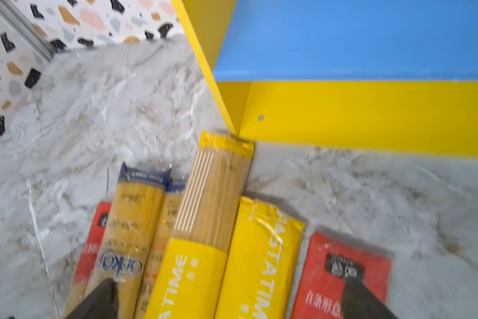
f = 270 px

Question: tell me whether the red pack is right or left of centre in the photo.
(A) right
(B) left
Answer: (A)

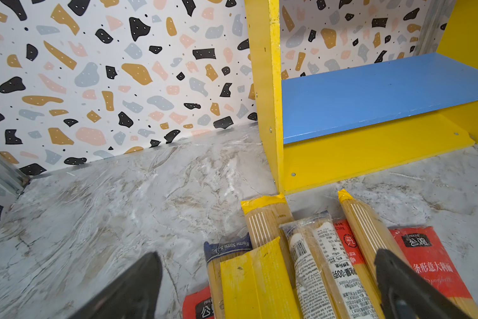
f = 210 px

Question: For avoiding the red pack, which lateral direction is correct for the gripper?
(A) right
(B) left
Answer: (B)

